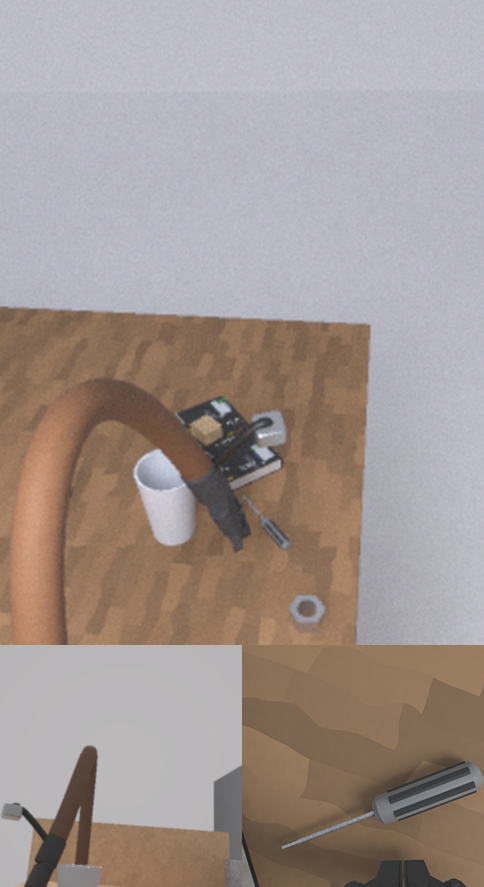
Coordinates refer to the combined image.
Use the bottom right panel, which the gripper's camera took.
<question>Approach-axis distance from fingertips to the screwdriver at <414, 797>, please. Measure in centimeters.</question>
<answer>Roughly 0.9 cm.</answer>
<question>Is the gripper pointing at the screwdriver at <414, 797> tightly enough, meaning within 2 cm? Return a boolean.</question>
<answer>False</answer>
